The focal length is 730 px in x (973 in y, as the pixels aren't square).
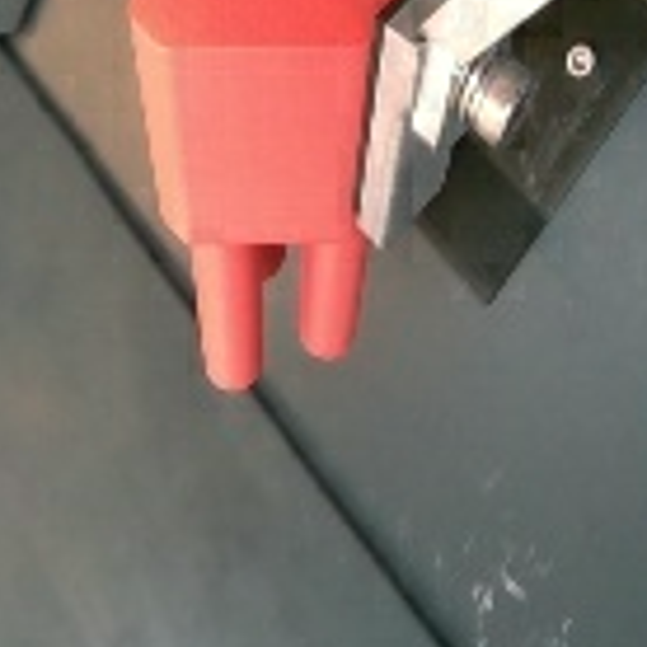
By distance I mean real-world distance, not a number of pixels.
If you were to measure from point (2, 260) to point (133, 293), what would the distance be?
0.243 ft

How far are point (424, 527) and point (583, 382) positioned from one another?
94mm

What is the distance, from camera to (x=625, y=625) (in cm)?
33.9

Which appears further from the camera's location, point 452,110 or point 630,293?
point 630,293

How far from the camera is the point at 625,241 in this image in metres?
0.308

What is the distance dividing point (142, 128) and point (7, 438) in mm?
142

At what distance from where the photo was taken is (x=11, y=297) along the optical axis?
0.380m

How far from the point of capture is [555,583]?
348 millimetres

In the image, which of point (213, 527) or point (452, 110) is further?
point (213, 527)

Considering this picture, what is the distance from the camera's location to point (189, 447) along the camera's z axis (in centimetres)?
37.3

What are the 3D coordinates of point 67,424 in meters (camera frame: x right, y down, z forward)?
(-0.131, 0.039, 0.368)

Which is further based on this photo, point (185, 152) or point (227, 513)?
point (227, 513)

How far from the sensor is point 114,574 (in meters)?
0.354

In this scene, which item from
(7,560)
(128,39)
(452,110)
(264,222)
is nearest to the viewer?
(452,110)

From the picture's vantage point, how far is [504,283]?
29.9 centimetres

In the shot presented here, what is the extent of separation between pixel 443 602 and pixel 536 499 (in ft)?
0.208

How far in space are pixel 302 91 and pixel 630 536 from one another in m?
0.276

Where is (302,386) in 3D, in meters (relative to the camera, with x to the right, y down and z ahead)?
(-0.012, 0.024, 0.382)

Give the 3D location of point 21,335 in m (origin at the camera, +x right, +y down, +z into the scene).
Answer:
(-0.160, 0.005, 0.375)

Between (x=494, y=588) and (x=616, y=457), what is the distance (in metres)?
0.075

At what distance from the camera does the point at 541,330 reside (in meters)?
0.329

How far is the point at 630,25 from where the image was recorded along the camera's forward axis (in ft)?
0.938

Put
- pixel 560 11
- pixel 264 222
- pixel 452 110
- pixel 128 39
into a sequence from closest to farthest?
pixel 452 110 < pixel 264 222 < pixel 560 11 < pixel 128 39
